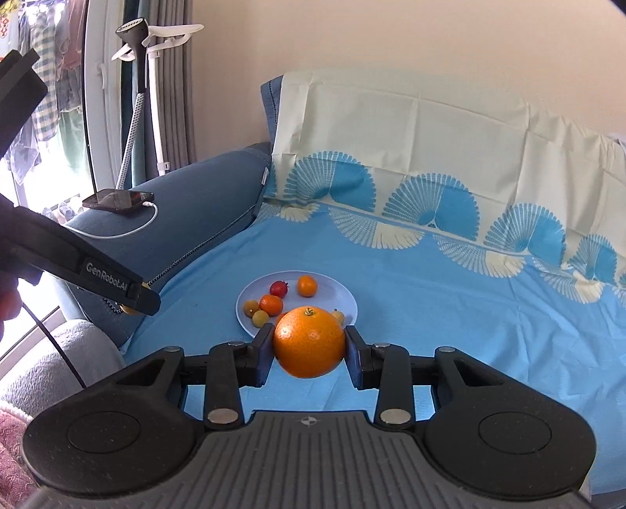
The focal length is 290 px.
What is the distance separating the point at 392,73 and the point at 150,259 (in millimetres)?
743

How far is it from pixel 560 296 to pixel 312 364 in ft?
2.431

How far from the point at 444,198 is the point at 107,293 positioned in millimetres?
774

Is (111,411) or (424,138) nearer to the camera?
(111,411)

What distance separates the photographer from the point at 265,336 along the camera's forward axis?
11.6 cm

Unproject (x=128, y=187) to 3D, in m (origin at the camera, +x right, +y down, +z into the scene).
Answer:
(-0.667, -0.274, 0.897)

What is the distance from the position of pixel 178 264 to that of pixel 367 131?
574 mm

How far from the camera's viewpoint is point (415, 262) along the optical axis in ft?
2.098

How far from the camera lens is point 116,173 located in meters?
1.016

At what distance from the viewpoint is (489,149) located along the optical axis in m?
0.631

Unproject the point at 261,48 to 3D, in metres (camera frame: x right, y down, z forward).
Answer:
(-0.181, -0.776, 0.843)

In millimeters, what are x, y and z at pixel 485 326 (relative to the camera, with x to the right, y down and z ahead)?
(322, 118, 462)

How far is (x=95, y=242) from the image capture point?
36.9 centimetres

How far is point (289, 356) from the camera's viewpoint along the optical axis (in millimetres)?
115

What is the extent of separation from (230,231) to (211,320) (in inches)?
11.60

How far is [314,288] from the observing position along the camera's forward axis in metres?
0.519

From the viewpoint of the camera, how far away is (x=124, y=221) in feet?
1.397

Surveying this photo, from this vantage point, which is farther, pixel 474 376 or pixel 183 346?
pixel 183 346

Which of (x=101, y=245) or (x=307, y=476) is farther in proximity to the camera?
(x=101, y=245)

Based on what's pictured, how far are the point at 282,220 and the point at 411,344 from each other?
18.38 inches

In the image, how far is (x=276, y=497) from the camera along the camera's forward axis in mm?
36

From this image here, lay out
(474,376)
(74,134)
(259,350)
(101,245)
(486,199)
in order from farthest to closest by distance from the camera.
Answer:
(74,134) → (486,199) → (101,245) → (259,350) → (474,376)

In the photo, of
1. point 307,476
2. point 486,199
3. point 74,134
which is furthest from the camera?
point 74,134
